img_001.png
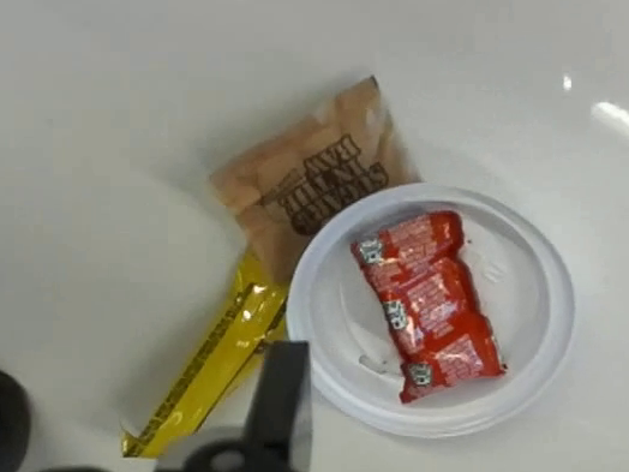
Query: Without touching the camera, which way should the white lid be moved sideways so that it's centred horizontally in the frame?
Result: Left
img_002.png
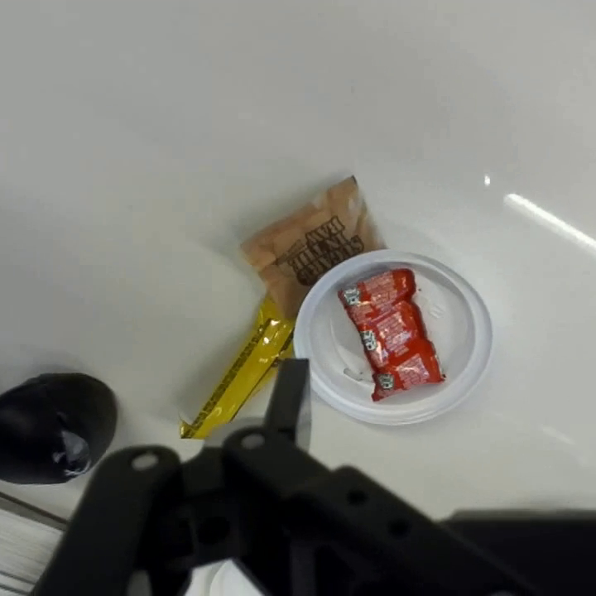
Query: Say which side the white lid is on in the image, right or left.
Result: Right
